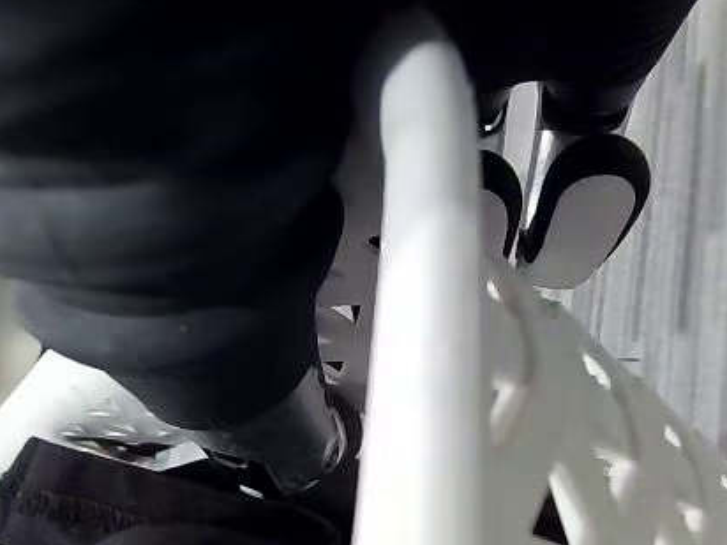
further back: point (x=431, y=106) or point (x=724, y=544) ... point (x=724, y=544)
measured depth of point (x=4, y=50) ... 4.7 cm
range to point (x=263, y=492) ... 11.0 cm
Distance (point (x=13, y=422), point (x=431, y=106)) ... 15.8 cm
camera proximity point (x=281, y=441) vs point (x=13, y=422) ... point (x=281, y=441)
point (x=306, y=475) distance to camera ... 10.7 cm
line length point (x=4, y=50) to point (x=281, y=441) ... 6.8 cm
